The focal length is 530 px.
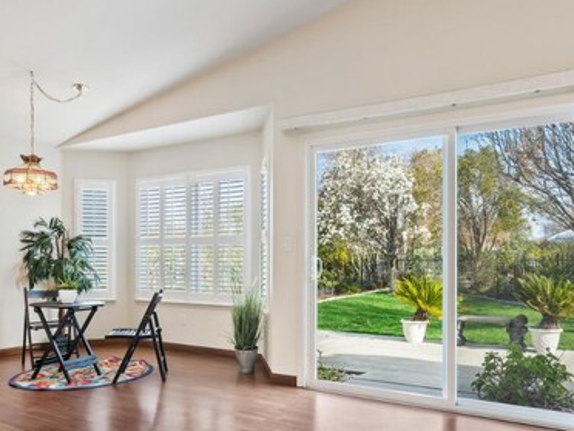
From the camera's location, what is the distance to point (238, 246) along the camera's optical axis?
6.11 meters

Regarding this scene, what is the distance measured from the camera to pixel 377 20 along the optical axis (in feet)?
14.1

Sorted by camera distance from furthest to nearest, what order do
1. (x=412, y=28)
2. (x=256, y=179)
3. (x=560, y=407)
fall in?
(x=256, y=179) > (x=412, y=28) > (x=560, y=407)

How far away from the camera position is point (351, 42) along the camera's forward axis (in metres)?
4.42

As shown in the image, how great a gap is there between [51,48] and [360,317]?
3321 millimetres

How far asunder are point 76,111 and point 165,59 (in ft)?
5.01

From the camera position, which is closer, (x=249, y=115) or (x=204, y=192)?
(x=249, y=115)

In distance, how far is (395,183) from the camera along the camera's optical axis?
428 centimetres

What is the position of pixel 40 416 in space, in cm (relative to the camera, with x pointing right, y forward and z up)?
(-176, 395, -145)

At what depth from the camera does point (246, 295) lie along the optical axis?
547 centimetres

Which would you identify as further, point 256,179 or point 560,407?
point 256,179

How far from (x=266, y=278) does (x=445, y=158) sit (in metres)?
2.29

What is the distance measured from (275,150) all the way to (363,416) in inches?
94.6

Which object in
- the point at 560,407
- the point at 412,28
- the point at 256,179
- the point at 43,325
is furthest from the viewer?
the point at 256,179

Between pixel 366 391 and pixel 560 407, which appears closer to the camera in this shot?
pixel 560 407

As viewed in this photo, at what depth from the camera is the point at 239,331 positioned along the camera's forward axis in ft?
17.5

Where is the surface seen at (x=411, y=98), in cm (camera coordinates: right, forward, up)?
(95, 403, 89)

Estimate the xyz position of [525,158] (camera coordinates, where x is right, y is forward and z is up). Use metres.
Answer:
(1.69, 3.67, 0.41)

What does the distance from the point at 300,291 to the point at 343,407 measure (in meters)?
1.09

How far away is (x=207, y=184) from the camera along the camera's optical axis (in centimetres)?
643

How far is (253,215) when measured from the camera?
6.01 m

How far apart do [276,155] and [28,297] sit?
3227 millimetres

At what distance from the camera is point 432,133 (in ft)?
13.3
